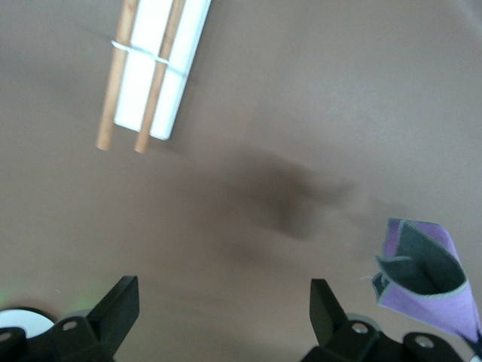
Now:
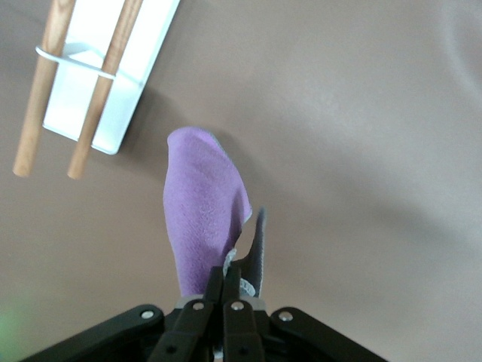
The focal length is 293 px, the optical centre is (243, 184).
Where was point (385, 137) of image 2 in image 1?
[408, 98]
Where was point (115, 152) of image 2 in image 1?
[167, 138]
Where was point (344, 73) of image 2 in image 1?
[361, 43]
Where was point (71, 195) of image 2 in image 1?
[132, 182]
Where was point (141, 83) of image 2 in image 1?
[184, 75]
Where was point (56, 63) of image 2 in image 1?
[127, 52]
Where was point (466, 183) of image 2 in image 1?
out of view
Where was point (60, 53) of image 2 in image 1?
[129, 44]
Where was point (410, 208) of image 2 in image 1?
[446, 167]
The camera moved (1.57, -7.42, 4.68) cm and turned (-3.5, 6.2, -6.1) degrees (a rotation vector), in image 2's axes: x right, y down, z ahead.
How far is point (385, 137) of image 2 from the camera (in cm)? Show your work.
In image 1: (408, 98)
Lens distortion: small
Corrected for the turn = (408, 98) rotated by (3.5, -6.2, 6.1) degrees = (380, 99)
Disparity in y = 99 − 137 = -38 px
Pixels from centre = 99 − 184 = -85 px
Depth = (focal length × move down − pixels from centre × move ahead) / disparity = (293 × (-7.42) − (-85) × 4.68) / (-38) = (-2174.06 − (-397.8)) / (-38) = -1776.26 / (-38) = 46.7 cm
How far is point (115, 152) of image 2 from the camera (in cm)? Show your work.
In image 1: (167, 138)
Lens distortion: small
Corrected for the turn = (167, 138) rotated by (3.5, -6.2, 6.1) degrees = (138, 108)
Disparity in y = 108 − 152 = -44 px
Pixels from centre = 108 − 184 = -76 px
Depth = (focal length × move down − pixels from centre × move ahead) / disparity = (293 × (-7.42) − (-76) × 4.68) / (-44) = (-2174.06 − (-355.68)) / (-44) = -1818.38 / (-44) = 41.3 cm
